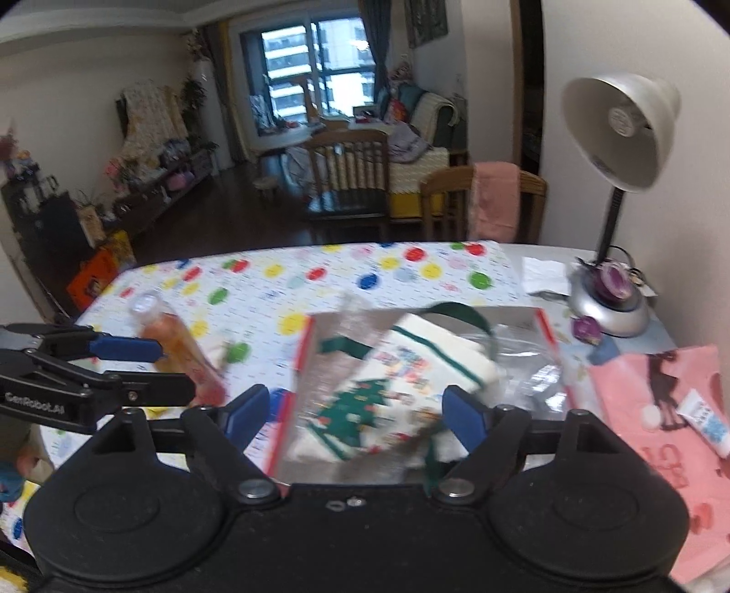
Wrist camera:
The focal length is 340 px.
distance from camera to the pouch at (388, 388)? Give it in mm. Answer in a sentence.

The distance from the camera to the pouch at (388, 388) is 272 millimetres.

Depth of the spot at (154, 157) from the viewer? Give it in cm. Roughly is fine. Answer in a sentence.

In this image, the depth of the spot at (154, 157) is roughly 292 centimetres.

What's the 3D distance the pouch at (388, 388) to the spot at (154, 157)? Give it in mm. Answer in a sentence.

The actual distance between the pouch at (388, 388) and the spot at (154, 157) is close to 3871 millimetres.

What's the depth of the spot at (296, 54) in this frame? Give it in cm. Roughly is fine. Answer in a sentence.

The estimated depth of the spot at (296, 54) from the camera is 358 centimetres.

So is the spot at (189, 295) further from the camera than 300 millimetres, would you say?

Yes

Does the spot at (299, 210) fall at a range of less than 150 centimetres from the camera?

No

